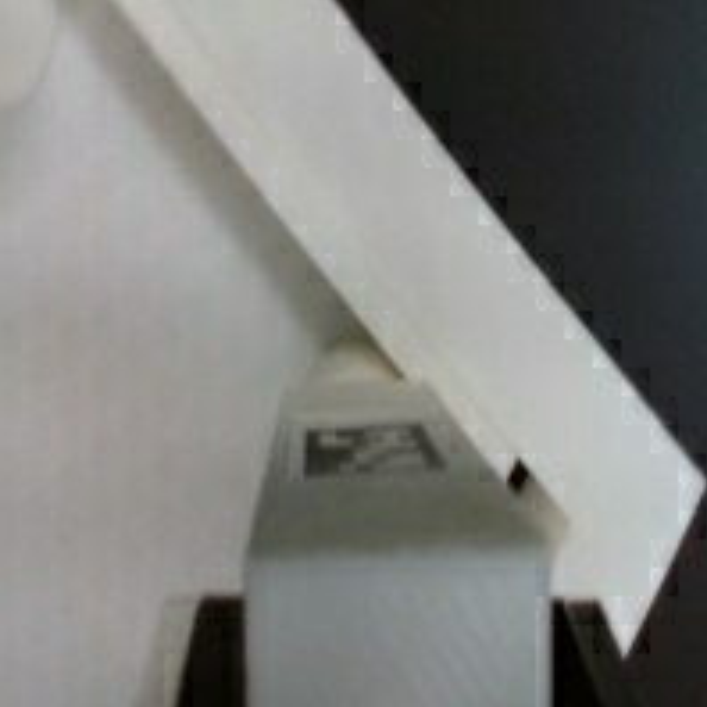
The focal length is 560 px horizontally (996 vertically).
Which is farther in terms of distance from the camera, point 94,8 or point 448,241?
point 94,8

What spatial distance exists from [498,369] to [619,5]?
0.060 metres

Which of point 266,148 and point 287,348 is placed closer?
point 266,148

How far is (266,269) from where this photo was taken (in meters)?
0.144

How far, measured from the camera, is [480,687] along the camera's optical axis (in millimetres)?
61

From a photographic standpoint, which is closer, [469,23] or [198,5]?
[198,5]

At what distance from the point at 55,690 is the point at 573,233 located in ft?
0.521

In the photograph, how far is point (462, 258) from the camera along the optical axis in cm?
11.8

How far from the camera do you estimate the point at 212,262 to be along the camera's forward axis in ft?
0.477

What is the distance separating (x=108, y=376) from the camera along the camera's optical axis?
0.496 ft

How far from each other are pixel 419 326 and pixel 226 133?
47 millimetres

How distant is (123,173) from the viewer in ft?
0.476

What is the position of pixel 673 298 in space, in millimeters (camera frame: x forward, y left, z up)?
(142, -79, 8)

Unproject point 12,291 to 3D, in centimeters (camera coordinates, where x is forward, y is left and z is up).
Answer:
(15.1, 9.2, 1.0)

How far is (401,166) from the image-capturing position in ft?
0.384

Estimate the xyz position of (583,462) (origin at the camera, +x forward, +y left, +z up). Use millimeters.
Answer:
(122, -49, -13)

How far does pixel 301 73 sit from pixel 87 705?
119 millimetres

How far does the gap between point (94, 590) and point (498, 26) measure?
0.450ft

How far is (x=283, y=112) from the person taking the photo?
11.8cm

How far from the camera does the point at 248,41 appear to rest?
0.382 ft

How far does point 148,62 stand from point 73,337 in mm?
46
